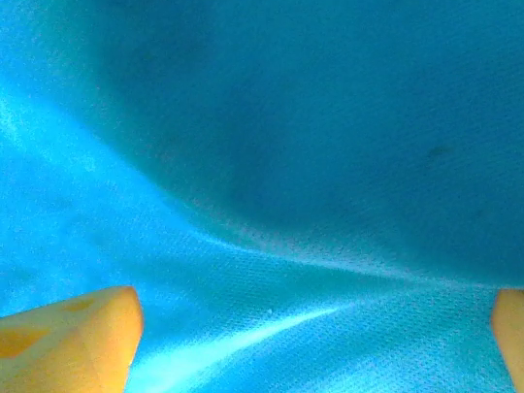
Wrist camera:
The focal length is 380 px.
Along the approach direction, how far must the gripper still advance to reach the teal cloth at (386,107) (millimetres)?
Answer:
Along the gripper's pointing direction, the teal cloth at (386,107) lies ahead of the fingertips by 18 millimetres.
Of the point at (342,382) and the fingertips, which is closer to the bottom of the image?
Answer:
The point at (342,382) is closer to the bottom edge than the fingertips.
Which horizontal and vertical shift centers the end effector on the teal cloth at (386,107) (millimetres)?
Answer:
Pointing the fingers straight at the teal cloth at (386,107) calls for a shift of 16 millimetres to the right and 45 millimetres up.
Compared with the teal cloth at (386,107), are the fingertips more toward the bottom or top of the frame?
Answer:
The fingertips are closer to the bottom edge than the teal cloth at (386,107).
